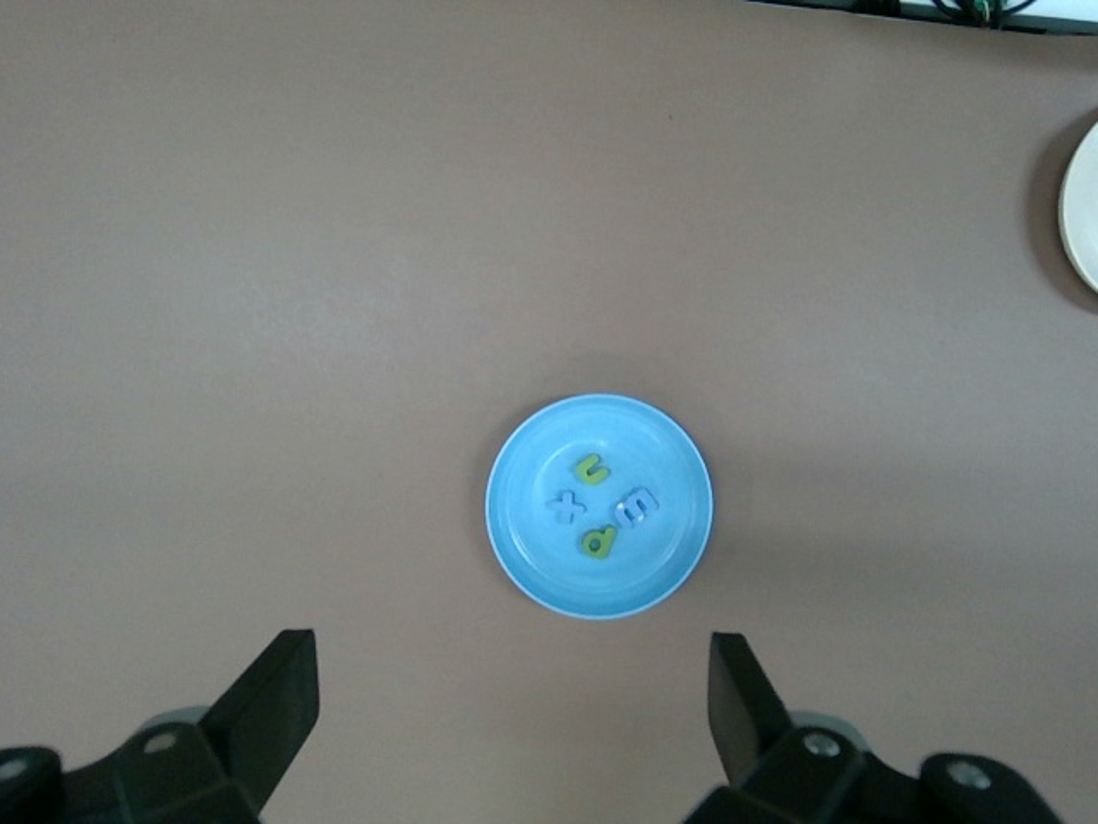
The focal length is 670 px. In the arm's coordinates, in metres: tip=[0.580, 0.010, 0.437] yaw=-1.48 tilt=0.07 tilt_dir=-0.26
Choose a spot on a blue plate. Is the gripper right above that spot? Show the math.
Blue plate: pixel (518, 498)
Going straight down, the gripper lands at: (532, 478)
Gap right in the image: about -0.013 m
Gap up in the image: about -0.018 m
Image right, in the arm's axes = (cos(yaw), sin(yaw)) = (cos(-1.48), sin(-1.48)) = (0.091, -0.996)
Image up, in the arm's axes = (-sin(yaw), cos(yaw)) = (0.996, 0.091)
Move = gap right * image right + gap up * image up = -0.013 * (0.091, -0.996) + (-0.018) * (0.996, 0.091) = (-0.019, 0.011) m
Goal = tip + move = (0.580, 0.010) + (-0.019, 0.011) = (0.561, 0.021) m
Distance to move = sqrt((-0.019)^2 + 0.011^2) = 0.022 m
Lined up (within 0.02 m)? 0.022 >= 0.02, so no
